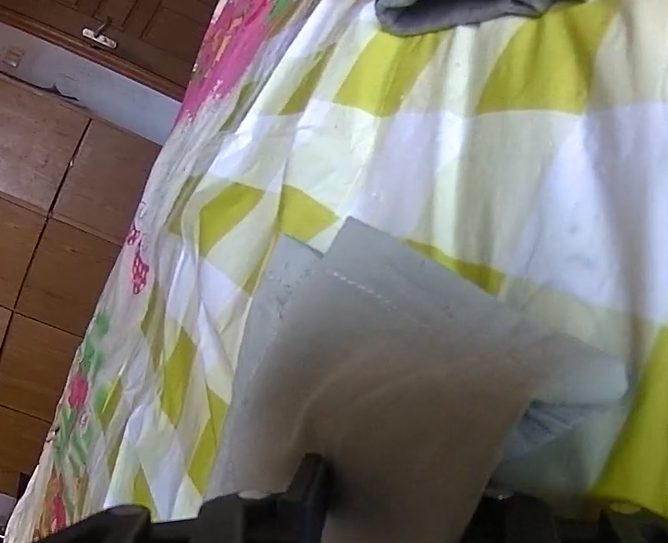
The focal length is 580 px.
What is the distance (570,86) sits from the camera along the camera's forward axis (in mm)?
176

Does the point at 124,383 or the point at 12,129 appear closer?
the point at 124,383

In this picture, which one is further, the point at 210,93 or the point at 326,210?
the point at 210,93

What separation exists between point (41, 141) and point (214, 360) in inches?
86.76

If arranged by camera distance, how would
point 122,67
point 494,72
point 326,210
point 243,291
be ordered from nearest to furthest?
1. point 494,72
2. point 326,210
3. point 243,291
4. point 122,67

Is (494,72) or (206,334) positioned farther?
(206,334)

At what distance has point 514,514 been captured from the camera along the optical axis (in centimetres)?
8.3

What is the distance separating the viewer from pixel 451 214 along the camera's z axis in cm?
19.8

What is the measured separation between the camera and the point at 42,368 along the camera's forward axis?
7.378 feet

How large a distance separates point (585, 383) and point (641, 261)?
0.037 meters

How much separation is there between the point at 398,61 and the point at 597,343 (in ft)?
0.702

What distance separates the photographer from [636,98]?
0.475ft

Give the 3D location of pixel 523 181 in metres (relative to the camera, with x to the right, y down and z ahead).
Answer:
(0.059, -0.029, 0.176)

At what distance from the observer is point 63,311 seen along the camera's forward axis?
225.3 cm

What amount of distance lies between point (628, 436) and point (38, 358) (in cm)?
252.4

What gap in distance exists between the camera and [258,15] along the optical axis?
2.542 feet

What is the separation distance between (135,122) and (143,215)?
2161 mm

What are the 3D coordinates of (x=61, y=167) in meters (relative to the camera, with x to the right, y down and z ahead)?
(-1.095, -0.435, 2.161)

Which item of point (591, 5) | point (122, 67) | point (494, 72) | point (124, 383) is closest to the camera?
point (591, 5)

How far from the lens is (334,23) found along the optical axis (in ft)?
1.324

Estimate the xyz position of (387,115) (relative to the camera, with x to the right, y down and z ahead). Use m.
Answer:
(0.025, -0.077, 0.279)

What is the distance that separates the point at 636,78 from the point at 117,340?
672 mm

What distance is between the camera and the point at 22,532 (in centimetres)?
115.1
